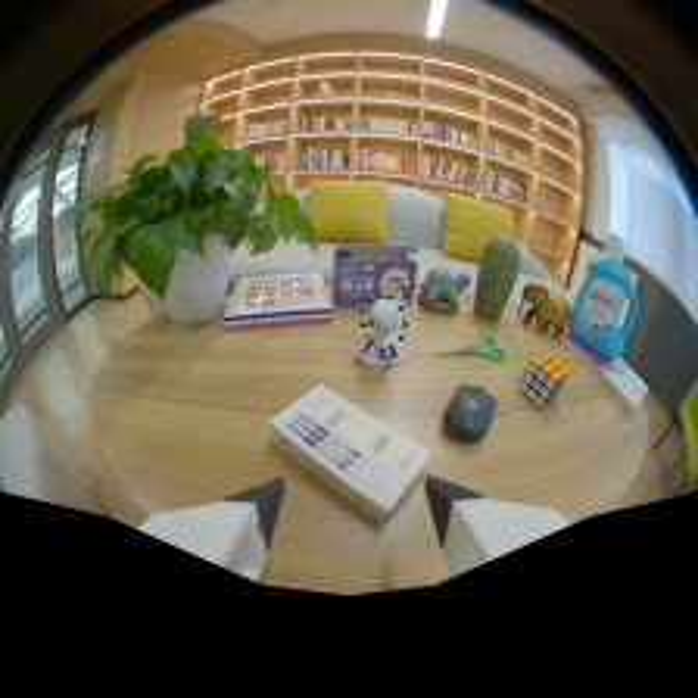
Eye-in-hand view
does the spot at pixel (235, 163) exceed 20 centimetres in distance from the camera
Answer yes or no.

Yes.

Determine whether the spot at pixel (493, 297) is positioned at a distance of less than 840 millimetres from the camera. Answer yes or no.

Yes.

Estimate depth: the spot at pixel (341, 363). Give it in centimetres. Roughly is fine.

Close to 38 centimetres.

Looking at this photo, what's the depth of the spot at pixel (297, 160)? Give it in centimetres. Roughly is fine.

Estimated at 197 centimetres.

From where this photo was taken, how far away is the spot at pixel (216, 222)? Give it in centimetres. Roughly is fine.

The camera is 33 centimetres from the spot at pixel (216, 222).

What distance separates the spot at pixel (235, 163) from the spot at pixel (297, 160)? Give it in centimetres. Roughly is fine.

Close to 215 centimetres.

